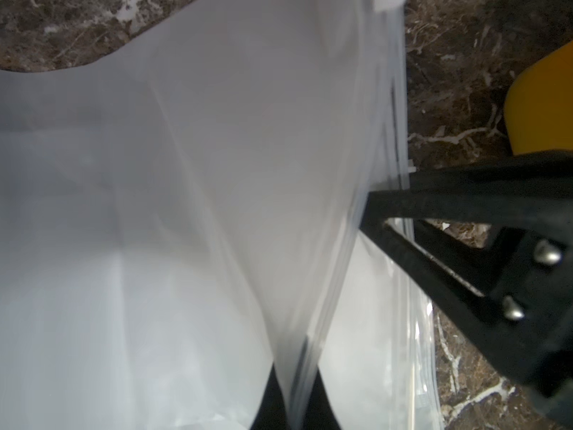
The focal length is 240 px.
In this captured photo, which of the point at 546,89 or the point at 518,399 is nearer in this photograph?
the point at 546,89

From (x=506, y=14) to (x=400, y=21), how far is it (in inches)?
5.01

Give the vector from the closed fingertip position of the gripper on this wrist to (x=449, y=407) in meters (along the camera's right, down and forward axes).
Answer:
(0.152, 0.122, 0.132)

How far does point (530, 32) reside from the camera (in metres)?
0.243

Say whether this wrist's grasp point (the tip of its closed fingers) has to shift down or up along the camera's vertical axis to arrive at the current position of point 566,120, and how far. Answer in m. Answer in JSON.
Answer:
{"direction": "up", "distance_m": 0.111}

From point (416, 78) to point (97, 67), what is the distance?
271mm

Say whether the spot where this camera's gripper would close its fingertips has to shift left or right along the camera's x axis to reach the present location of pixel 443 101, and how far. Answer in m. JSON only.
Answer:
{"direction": "right", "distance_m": 0.152}

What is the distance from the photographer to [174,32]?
0.191m

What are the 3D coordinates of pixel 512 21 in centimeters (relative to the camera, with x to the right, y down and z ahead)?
(23.5, -18.8, 24.0)

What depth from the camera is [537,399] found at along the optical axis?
6.9 centimetres

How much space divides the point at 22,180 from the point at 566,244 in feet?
0.903

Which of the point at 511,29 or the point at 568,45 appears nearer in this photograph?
the point at 568,45

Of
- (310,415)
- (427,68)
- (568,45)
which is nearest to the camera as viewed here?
(310,415)

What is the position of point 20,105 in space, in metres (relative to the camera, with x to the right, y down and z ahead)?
(-0.191, -0.074, 0.173)

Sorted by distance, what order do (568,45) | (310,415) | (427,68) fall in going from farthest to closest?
1. (427,68)
2. (568,45)
3. (310,415)

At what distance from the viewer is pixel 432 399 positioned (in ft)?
0.729

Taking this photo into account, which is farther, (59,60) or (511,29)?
(511,29)

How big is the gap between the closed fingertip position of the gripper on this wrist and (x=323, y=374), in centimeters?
12.2

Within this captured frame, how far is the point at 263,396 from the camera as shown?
0.222 feet

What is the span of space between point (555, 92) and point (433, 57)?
0.323 feet

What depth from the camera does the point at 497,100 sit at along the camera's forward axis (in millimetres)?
237

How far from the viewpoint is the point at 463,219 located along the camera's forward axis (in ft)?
0.272

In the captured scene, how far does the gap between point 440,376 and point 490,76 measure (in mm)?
280

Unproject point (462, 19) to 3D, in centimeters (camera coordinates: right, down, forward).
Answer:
(17.6, -18.3, 23.2)

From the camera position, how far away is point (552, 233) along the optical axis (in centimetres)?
6.4

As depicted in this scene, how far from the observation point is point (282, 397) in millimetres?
66

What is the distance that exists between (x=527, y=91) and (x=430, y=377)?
0.247 m
